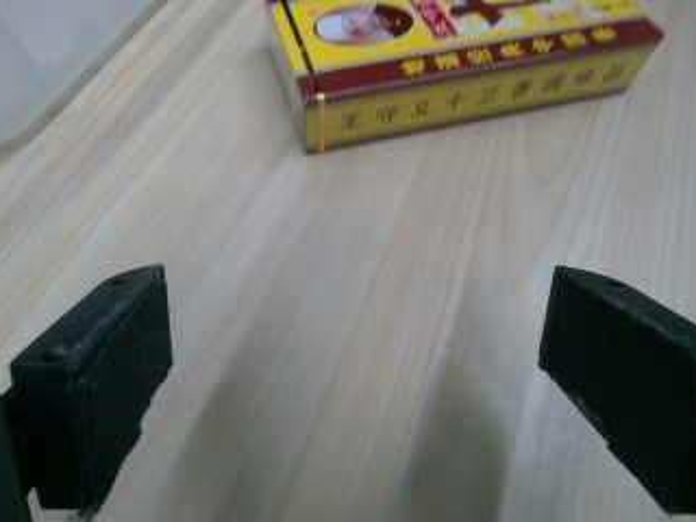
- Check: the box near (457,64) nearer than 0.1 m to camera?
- No
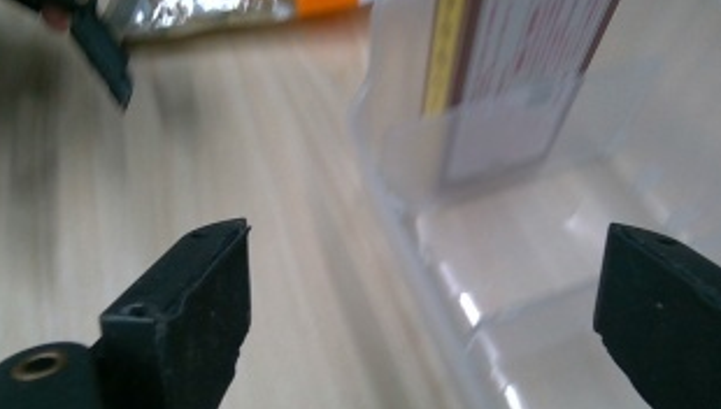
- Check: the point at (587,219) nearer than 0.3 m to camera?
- Yes
